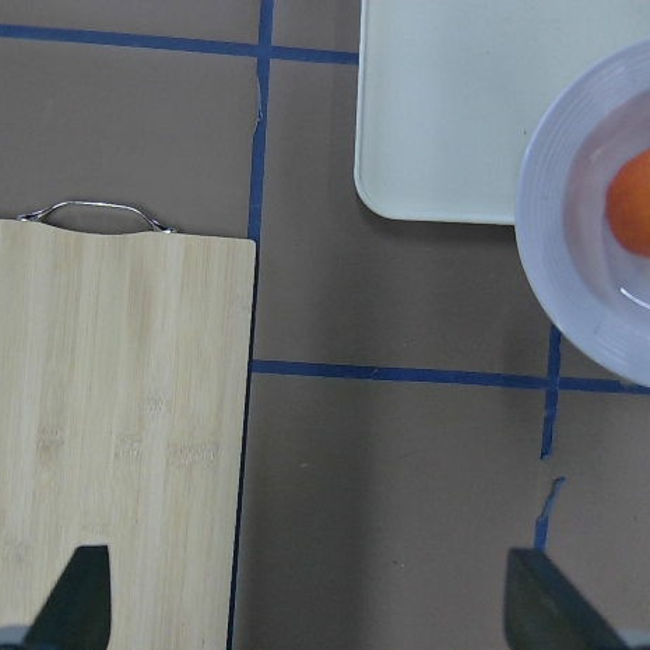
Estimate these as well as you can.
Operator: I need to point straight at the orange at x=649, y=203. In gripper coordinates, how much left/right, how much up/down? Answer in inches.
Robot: right 8.6 in, up 4.4 in
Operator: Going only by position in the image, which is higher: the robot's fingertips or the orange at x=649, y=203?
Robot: the orange at x=649, y=203
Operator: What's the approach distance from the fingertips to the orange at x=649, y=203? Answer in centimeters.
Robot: 22.5 cm
